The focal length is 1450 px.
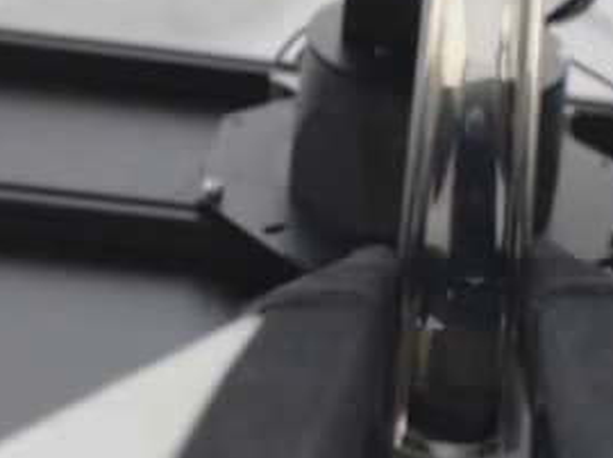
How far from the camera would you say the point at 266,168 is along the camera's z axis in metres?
0.66

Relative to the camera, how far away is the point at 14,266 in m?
0.63

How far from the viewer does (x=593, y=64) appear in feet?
2.77

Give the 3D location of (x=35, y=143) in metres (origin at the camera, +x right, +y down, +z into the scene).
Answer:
(-0.131, -0.042, 0.723)

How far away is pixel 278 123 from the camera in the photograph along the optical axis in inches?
27.34

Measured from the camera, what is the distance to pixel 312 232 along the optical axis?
61.8 cm

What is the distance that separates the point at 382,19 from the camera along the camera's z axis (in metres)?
0.60

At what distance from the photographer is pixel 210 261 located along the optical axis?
0.64 meters

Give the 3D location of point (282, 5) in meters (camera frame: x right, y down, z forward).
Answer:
(-0.014, -0.137, 0.890)

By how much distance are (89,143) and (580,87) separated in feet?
0.91

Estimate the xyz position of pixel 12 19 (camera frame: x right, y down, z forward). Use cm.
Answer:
(-16.7, -12.1, 85.3)

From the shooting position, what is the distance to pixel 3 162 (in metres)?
0.70

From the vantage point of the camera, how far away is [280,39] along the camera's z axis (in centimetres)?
85.9
